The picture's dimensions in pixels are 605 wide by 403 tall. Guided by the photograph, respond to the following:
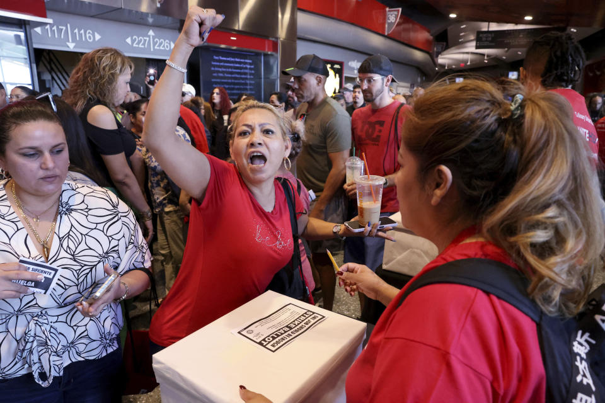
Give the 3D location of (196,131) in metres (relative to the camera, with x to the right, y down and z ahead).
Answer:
(-1.03, -0.69, 3.64)

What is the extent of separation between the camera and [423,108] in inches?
32.9

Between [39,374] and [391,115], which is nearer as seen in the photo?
[39,374]

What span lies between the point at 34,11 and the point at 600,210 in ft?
18.6

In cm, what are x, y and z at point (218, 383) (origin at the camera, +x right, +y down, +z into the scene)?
(-20, 43, 87)

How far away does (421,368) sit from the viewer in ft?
2.05

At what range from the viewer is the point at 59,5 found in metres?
4.74

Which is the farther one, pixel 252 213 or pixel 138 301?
pixel 138 301

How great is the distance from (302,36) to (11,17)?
5.94 m

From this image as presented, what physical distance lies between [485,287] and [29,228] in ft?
5.00

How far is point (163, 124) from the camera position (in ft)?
4.00

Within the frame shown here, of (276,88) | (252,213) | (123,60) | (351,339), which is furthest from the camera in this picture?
(276,88)

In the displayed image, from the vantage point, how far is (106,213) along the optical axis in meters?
1.51

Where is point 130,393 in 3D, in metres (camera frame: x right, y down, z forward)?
(-0.74, 0.82, 1.59)

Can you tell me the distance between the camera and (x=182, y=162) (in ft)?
4.25

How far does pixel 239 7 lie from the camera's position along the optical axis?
6.96 m

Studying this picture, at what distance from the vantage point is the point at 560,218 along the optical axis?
70 cm

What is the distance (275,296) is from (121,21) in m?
5.90

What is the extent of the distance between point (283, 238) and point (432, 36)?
1814 cm

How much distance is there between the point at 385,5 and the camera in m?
11.7

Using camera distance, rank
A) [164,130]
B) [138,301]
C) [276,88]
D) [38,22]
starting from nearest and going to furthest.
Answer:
1. [164,130]
2. [138,301]
3. [38,22]
4. [276,88]

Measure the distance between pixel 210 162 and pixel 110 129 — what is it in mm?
1466

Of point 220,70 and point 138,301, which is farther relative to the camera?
point 220,70
